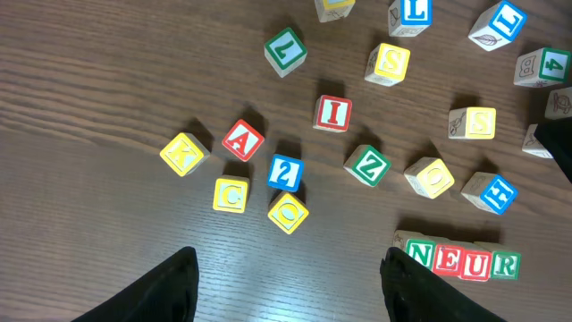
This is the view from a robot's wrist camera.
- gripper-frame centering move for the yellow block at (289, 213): Right 0.002 m, down 0.093 m
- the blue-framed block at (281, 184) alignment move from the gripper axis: Left 0.006 m, down 0.068 m
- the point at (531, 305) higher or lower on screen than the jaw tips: Lower
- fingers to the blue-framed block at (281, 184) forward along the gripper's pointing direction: 0.165 m
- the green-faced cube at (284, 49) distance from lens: 0.267 m
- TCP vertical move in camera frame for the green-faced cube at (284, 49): Up
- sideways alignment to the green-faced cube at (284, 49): Left 0.003 m
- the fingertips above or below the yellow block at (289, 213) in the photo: Below
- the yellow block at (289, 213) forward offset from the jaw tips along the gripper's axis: 0.155 m
